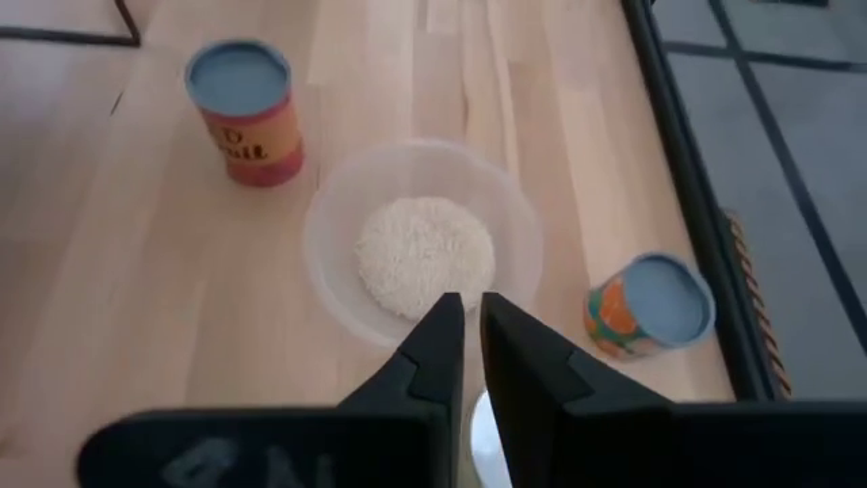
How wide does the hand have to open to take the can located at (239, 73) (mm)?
My estimate is 60mm.
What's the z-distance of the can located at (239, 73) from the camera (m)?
Roughly 0.285m from the viewpoint.
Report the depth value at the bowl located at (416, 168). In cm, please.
Somewhere near 34.2cm.
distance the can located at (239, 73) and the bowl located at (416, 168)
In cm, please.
Somewhere around 13.7cm.
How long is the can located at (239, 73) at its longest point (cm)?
10.2cm end to end.
